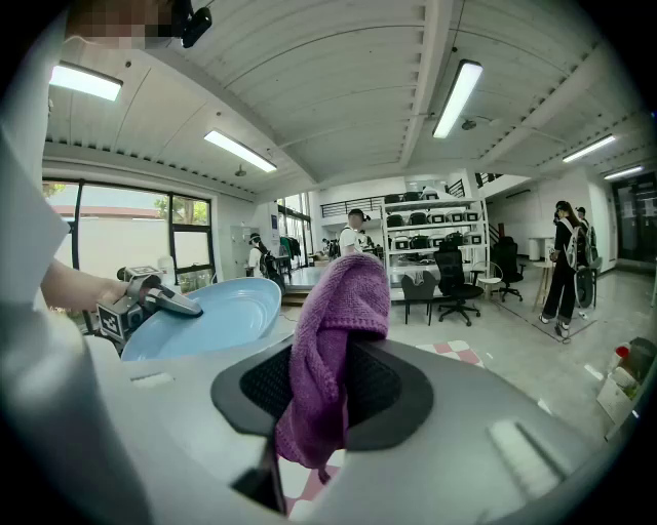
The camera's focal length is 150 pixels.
At what distance from the camera does point x=423, y=168 appear? Use centimeters.
Maybe 268 centimetres.
If you stretched a string from point x=261, y=153 straight to point x=398, y=124, how long would it be? Use centimeters.
That's roughly 226 centimetres.
Which is the closer of the two, point x=293, y=162 or point x=344, y=213?
Point x=293, y=162, it seems.
How far away from the viewer does point x=398, y=124 sit? Use centimeters.
Maybe 178 centimetres.
For this image, is point x=261, y=153 less than 100 centimetres away from the camera?
Nope
Could you estimate how far point x=189, y=199 is from the camera? Use centimeters.
It's about 255 centimetres away.
What distance separates point x=293, y=162 from point x=423, y=168? Use centimeters.
Somewhere around 265 centimetres.
What's the distance from my viewpoint to point x=390, y=245? Use centimeters.
Somewhere near 269 centimetres.
